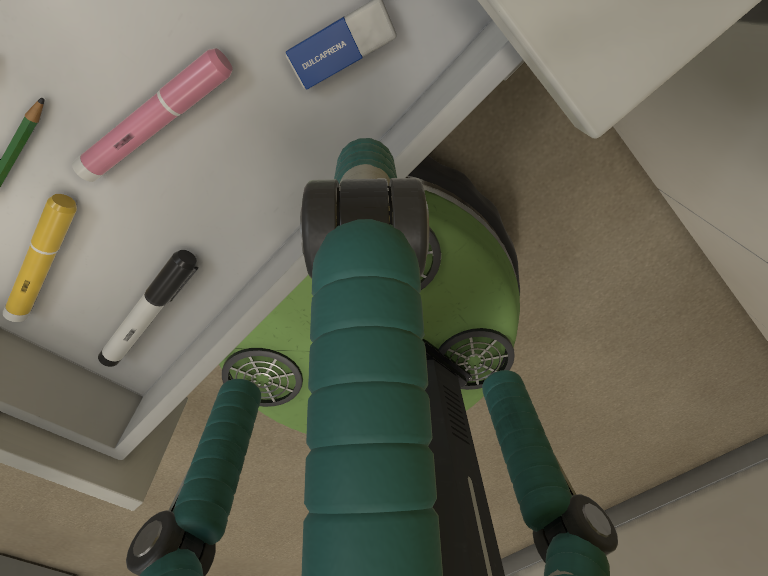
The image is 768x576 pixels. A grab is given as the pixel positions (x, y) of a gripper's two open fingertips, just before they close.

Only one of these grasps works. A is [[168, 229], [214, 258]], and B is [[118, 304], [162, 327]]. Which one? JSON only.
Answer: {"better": "B", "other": "slips"}

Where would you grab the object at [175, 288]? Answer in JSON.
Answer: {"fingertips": [[124, 294], [170, 320]]}

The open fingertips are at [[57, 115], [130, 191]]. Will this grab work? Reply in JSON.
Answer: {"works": false, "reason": "off_balance"}

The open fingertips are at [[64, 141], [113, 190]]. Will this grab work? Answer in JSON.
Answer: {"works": false, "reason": "off_balance"}

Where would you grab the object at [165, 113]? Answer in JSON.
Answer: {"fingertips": [[127, 88], [176, 143]]}

